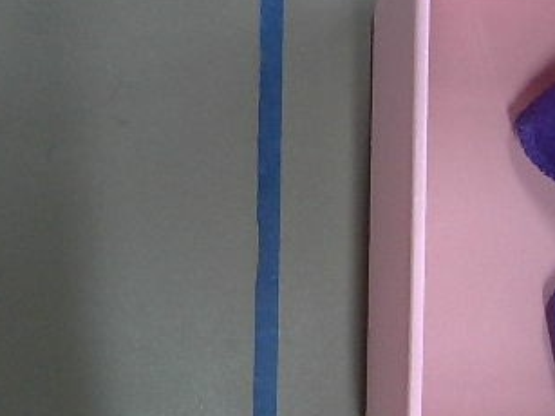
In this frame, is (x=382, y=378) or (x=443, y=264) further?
(x=443, y=264)

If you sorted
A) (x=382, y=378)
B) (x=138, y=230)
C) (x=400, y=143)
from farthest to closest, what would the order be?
(x=138, y=230) > (x=382, y=378) > (x=400, y=143)

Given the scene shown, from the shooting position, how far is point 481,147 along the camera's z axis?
363 millimetres

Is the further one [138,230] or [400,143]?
[138,230]

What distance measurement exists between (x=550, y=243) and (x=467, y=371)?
0.066m

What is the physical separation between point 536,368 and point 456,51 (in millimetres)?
140

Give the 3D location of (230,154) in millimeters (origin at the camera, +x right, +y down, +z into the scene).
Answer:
(-20, -23, 357)

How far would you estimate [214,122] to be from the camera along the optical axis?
354 millimetres

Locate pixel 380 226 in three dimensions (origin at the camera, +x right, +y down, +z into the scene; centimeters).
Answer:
(3.9, 0.7, 32.8)

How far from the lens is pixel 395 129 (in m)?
0.293

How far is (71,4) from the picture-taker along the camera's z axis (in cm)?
34.1

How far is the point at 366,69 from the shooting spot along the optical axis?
14.12 inches

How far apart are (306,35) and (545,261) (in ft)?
0.462

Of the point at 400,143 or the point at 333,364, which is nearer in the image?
the point at 400,143

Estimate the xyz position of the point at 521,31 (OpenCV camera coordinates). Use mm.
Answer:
(104, -75, 359)

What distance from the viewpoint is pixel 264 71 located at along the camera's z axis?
1.160ft

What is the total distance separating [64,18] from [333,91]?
0.119m

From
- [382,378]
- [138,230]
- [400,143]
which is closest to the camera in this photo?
[400,143]

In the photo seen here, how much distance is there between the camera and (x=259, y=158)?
0.358 meters

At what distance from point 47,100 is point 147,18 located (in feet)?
0.179

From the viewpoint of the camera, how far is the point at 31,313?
35.7 cm

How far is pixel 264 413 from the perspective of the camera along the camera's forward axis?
374mm

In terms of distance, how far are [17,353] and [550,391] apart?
230 mm
